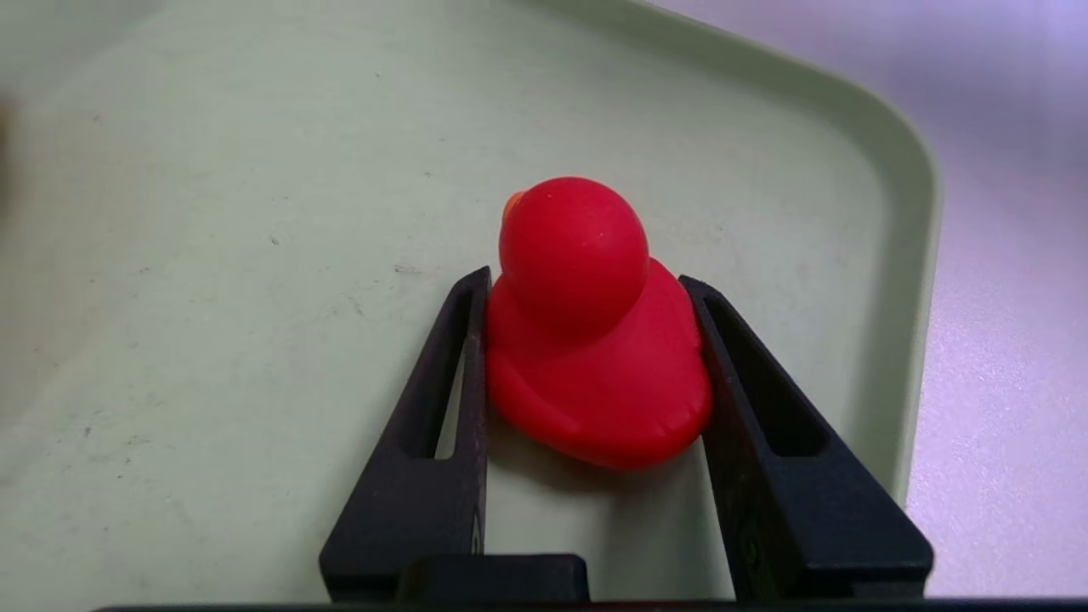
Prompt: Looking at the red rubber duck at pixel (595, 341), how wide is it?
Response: 45mm

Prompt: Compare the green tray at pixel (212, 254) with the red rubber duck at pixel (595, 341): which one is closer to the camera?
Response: The red rubber duck

